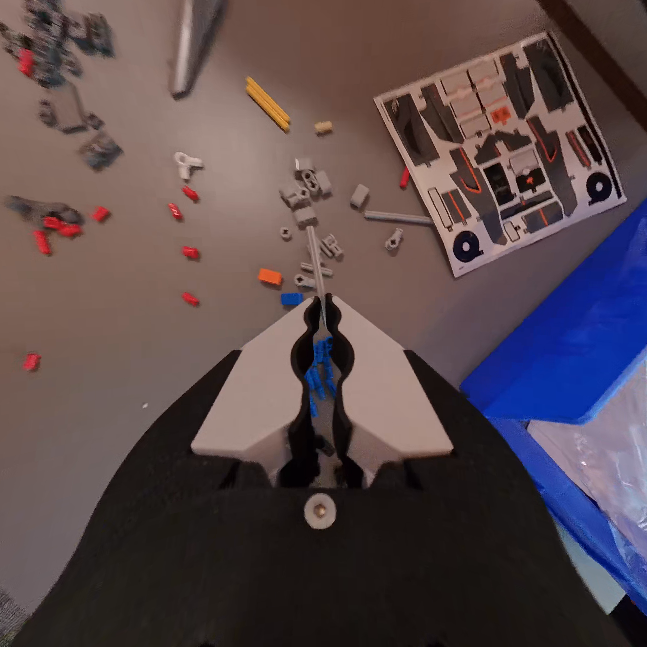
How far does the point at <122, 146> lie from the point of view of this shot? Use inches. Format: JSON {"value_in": 7.6}
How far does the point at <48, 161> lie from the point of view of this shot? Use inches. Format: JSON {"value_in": 7.4}
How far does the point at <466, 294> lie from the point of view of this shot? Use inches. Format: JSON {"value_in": 8.3}
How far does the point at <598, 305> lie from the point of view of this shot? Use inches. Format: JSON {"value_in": 6.2}
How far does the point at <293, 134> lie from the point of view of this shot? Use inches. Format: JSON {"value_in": 8.0}
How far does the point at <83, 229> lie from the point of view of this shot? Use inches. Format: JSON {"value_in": 7.4}
